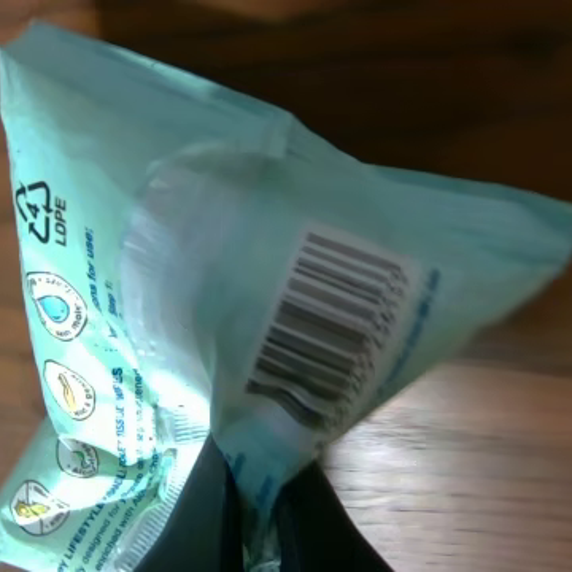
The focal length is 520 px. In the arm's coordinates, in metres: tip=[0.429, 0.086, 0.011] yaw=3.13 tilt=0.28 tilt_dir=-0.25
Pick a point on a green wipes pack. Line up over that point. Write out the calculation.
Green wipes pack: at (259, 275)
Where the gripper would land: (268, 410)
Offset right in the picture: about 0.004 m
Offset up in the picture: about 0.039 m
Picture right, in the arm's axes = (cos(yaw), sin(yaw)) = (cos(3.13), sin(3.13)) = (-1.000, 0.012)
Picture up, in the arm's axes = (-sin(yaw), cos(yaw)) = (-0.012, -1.000)
Move = offset right * picture right + offset up * picture up = 0.004 * (-1.000, 0.012) + 0.039 * (-0.012, -1.000) = (-0.004, -0.039) m
Goal = tip + move = (0.429, 0.086) + (-0.004, -0.039) = (0.425, 0.047) m
Length of the move = sqrt((-0.004)^2 + (-0.039)^2) = 0.039 m
Lined up to begin with (within 0.02 m)? 0.039 >= 0.02, so no
